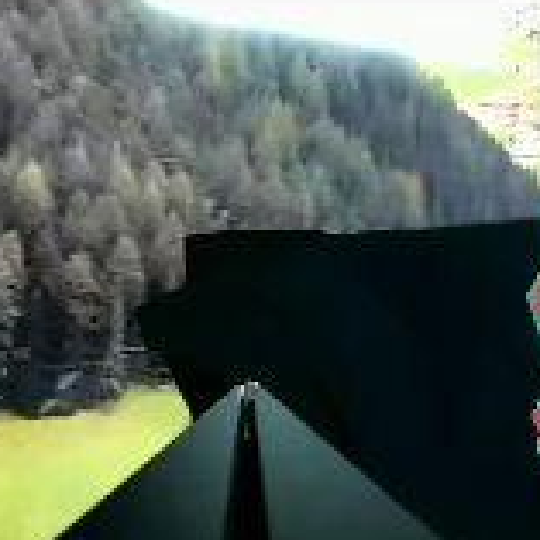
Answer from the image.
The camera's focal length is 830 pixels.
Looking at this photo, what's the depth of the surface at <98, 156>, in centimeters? 31.5 cm from the camera.
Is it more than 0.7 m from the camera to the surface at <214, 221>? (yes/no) no
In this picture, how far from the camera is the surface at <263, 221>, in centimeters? Somewhere near 33.9 cm.
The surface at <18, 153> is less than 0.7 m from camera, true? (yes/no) yes
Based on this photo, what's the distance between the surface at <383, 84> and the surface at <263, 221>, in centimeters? roughly 7.9 cm
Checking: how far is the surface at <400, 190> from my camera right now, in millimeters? Around 358 mm.
